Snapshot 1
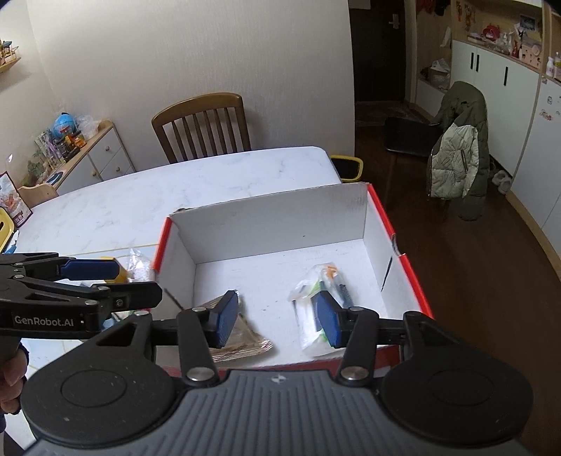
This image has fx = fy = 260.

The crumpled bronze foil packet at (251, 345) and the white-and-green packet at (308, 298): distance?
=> Approx. 9.2 centimeters.
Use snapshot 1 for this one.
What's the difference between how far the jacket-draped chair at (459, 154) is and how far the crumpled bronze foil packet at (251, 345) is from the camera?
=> Approx. 65.4 centimeters.
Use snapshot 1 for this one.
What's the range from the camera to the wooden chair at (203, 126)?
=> Approx. 118.6 centimeters.
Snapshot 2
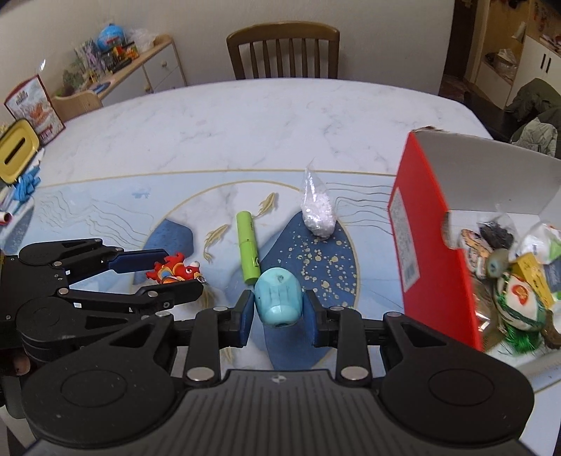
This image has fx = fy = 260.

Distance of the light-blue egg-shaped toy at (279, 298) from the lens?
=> Approx. 13.8 centimeters.
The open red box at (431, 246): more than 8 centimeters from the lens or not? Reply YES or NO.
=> YES.
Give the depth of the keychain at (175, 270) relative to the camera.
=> Approx. 21.0 centimeters.
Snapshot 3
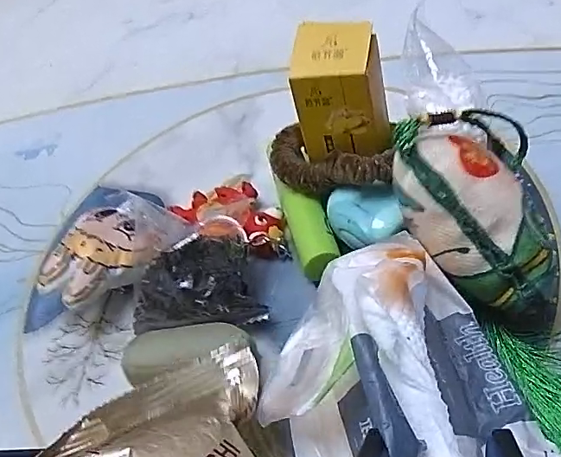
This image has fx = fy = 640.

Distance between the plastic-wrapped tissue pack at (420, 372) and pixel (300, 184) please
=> Approx. 14.8 centimeters.
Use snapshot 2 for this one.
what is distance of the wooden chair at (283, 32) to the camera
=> Approx. 82.0 centimeters.
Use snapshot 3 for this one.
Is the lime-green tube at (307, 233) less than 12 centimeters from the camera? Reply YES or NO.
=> NO.
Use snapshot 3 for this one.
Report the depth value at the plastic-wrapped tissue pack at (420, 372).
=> Approx. 13.8 centimeters.
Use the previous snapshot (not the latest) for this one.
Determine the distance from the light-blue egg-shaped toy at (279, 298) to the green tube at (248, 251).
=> Approx. 12.3 centimeters.
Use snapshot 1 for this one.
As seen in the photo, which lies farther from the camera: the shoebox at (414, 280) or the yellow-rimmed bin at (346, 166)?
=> The yellow-rimmed bin.
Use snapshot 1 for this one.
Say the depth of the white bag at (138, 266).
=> Approx. 38.6 centimeters.
